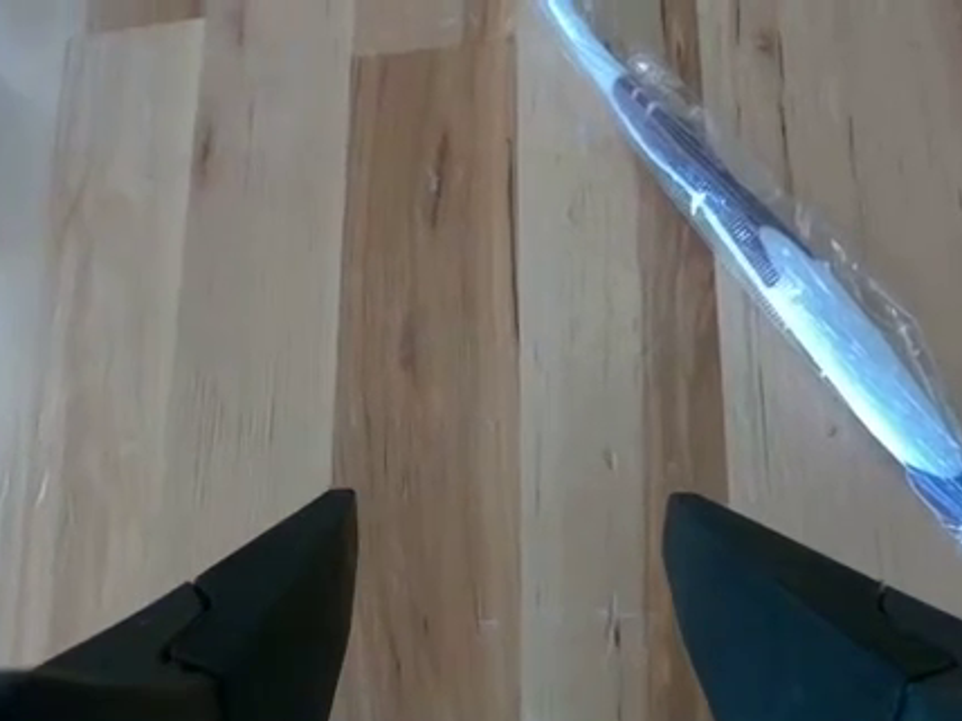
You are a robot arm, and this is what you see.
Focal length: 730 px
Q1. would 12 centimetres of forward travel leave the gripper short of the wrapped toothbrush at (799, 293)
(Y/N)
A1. N

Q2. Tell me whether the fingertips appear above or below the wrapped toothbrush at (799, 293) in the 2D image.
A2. below

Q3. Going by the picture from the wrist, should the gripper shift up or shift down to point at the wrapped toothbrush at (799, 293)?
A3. up

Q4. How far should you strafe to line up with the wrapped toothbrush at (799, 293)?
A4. 6 centimetres to the right

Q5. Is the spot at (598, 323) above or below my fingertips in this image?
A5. above

